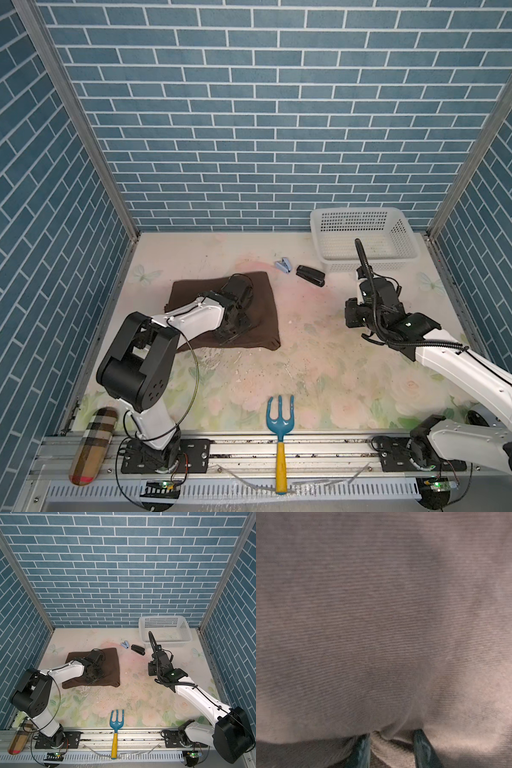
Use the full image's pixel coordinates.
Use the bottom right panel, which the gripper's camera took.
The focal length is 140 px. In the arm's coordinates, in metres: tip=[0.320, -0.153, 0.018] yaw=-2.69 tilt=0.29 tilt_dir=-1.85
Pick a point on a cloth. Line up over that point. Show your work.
Cloth: pixel (391, 611)
Spot straight below the gripper: (390, 733)
Offset right in the picture ≈ -0.002 m
Offset up in the picture ≈ 0.072 m
Picture right, in the arm's axes = (cos(yaw), sin(yaw)) = (cos(-2.69), sin(-2.69)) = (-0.900, -0.436)
Picture up, in the arm's axes = (-sin(yaw), cos(yaw)) = (0.436, -0.900)
Move = offset right × picture right + offset up × picture up = -0.002 × (-0.900, -0.436) + 0.072 × (0.436, -0.900) = (0.033, -0.064) m
Goal = tip + move = (0.320, -0.153) + (0.033, -0.064) = (0.353, -0.217) m
Length of the move = √(0.033² + (-0.064)²) = 0.072 m
Lined up to begin with (within 0.02 m)? 0.072 ≥ 0.02, so no
